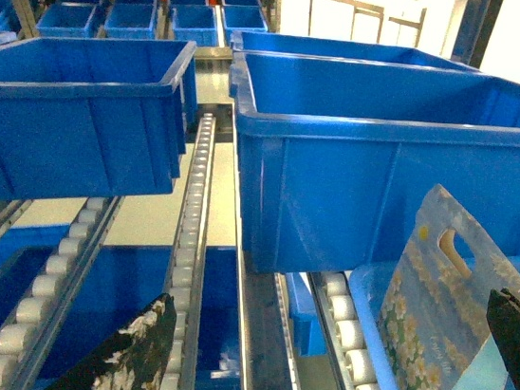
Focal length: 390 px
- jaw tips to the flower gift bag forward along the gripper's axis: 3.5 inches.
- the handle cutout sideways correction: Right: 3.6 inches.
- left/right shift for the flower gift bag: Right: 3.3 inches.
